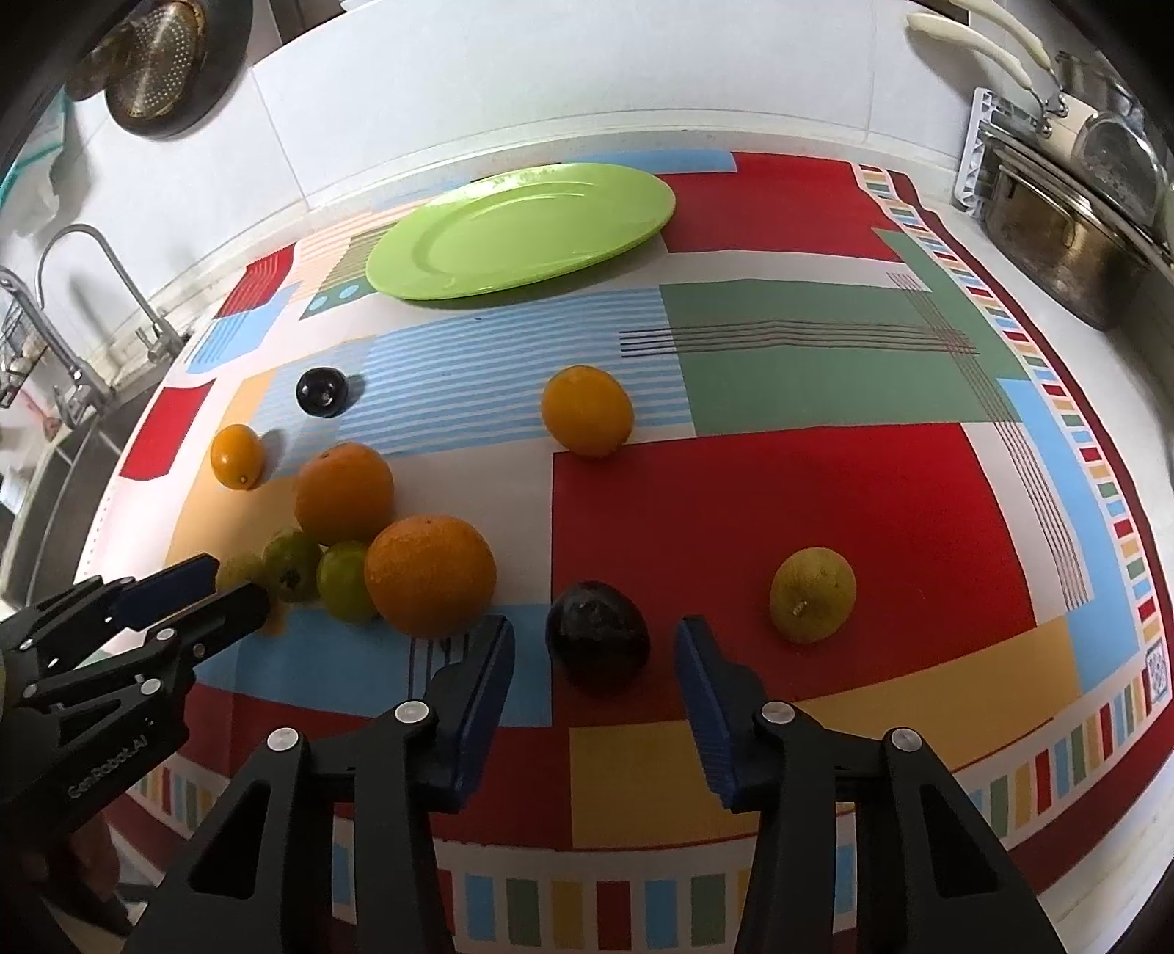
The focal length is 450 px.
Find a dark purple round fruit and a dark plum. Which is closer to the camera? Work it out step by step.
Dark purple round fruit: pixel (599, 633), depth ≈ 11.3 cm
Dark plum: pixel (320, 392), depth ≈ 19.0 cm
Compare the depths: 11.3 < 19.0
Closer: dark purple round fruit
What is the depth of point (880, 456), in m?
0.154
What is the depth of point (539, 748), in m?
0.119
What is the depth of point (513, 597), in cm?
14.4
